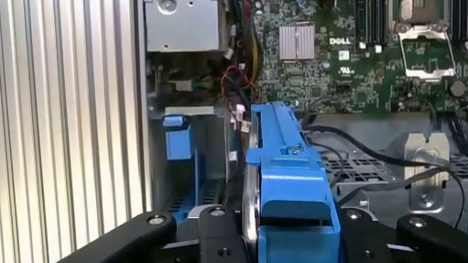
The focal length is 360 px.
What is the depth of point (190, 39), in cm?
32.2
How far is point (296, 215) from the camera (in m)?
0.10
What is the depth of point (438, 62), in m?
0.47
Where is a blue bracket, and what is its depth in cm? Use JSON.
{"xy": [299, 239], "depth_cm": 10.0}
